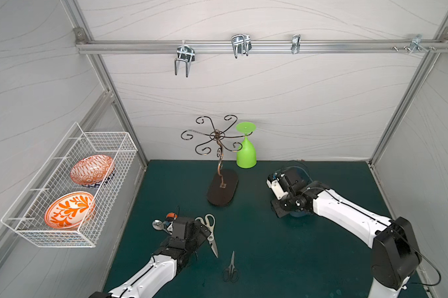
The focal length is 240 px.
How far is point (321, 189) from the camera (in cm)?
63.9
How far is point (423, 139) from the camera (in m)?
0.926
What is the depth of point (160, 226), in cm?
97.8
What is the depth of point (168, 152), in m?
1.208
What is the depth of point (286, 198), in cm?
76.2
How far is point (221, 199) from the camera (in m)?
1.093
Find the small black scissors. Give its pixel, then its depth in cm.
(230, 273), 87.2 cm
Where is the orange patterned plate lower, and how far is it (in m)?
(77, 208), 0.653 m
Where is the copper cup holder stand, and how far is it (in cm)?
(222, 190), 110.8 cm
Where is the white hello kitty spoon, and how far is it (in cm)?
(158, 225), 98.2 cm
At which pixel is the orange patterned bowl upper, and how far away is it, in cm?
(89, 170), 73.6 cm
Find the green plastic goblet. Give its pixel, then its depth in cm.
(245, 153), 94.5 cm
